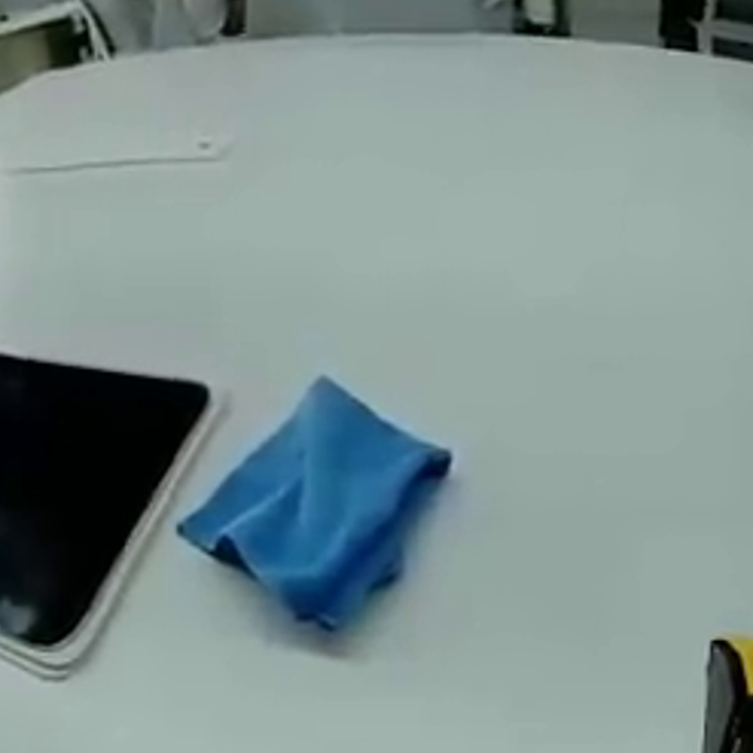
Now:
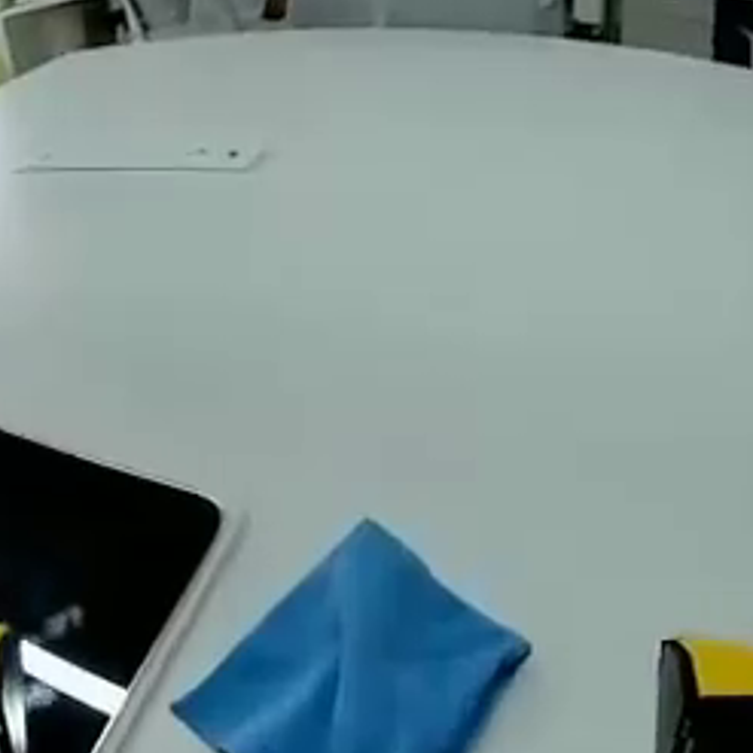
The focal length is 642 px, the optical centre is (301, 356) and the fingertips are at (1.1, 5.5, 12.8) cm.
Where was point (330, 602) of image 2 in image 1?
[297, 437]
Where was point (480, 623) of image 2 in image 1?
[408, 440]
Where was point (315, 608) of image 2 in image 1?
[286, 443]
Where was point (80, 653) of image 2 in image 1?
[92, 507]
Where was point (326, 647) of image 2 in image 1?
[294, 467]
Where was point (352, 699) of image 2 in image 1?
[312, 499]
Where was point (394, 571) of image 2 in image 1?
[343, 412]
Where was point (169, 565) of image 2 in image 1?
[166, 435]
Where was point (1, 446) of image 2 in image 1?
[19, 370]
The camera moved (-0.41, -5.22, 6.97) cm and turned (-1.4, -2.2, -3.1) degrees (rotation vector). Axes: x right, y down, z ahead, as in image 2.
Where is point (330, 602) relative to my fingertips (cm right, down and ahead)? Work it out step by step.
In image 1: (297, 437)
Lens distortion: small
Corrected for the turn = (297, 437) rotated by (1.4, 2.2, 3.1) degrees = (318, 421)
Disparity in y = 421 - 602 = -181 px
Pixels from centre = 421 - 356 = 65 px
Depth = (focal length * move down - pixels from centre * move ahead) / disparity = (642 * (-5.22) - 65 * 6.97) / (-181) = (-3351.24 - 453.05) / (-181) = -3804.29 / (-181) = 21.0 cm
Right of the camera ~ 1.0 cm
Down from the camera ~ 8.5 cm
From the fingertips = (right, down, depth) - fingertips = (1.0, 8.5, 21.0) - (1.1, 5.5, 12.8) = (-0.1, 3.0, 8.2) cm
Between the fingers? no
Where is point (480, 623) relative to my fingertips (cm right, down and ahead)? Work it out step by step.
In image 1: (408, 440)
Lens distortion: too large to triangulate
Depth ~ 18.4 cm
Right of the camera ~ 5.6 cm
Down from the camera ~ 8.4 cm
From the fingertips = (right, down, depth) - fingertips = (5.6, 8.4, 18.4) - (1.1, 5.5, 12.8) = (4.5, 2.9, 5.6) cm
Between the fingers? no
